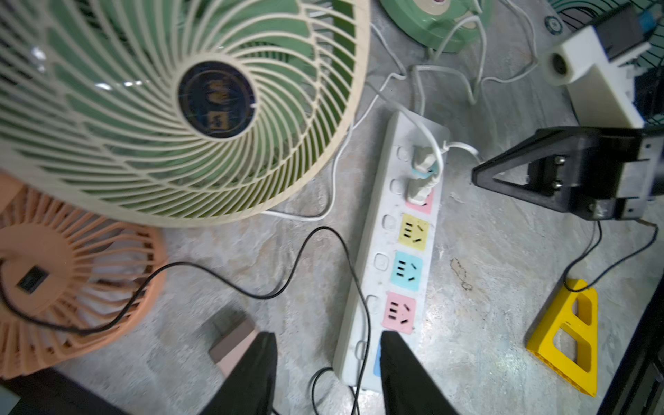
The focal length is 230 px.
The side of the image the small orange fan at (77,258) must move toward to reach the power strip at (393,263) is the right.
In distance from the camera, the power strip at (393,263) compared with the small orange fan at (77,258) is farther.
